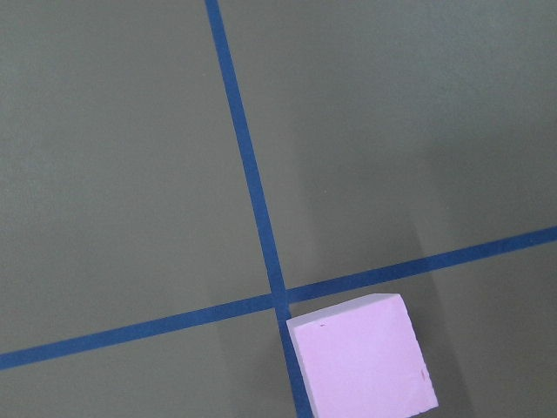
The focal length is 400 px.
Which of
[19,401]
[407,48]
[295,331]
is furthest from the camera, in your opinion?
[407,48]

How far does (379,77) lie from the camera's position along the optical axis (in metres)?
0.31

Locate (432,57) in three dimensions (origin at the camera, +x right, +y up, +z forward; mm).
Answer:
(122, 121, 319)

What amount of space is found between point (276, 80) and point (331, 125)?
0.182 feet

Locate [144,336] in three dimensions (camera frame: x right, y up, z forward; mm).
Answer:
(-90, -85, 273)

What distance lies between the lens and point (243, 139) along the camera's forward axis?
301 millimetres

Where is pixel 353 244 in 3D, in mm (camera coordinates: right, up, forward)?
(54, -24, 289)

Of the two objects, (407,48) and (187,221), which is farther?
(407,48)

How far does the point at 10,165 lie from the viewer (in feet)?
0.96

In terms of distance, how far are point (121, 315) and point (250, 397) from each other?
10.3cm

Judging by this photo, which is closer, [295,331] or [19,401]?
[295,331]

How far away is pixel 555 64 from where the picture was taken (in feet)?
1.05

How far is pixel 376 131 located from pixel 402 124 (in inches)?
0.83

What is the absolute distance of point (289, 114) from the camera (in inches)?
12.06

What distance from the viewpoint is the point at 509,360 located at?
27.7cm

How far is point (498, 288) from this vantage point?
0.937 ft

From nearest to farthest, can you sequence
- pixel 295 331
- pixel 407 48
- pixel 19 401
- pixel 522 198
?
pixel 295 331, pixel 19 401, pixel 522 198, pixel 407 48

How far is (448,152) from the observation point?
0.997 ft

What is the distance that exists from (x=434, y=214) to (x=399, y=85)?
0.10 meters

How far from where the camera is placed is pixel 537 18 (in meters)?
0.33

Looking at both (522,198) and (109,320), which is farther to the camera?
(522,198)

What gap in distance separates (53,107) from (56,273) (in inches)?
4.86

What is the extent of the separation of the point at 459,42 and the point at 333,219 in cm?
17.8
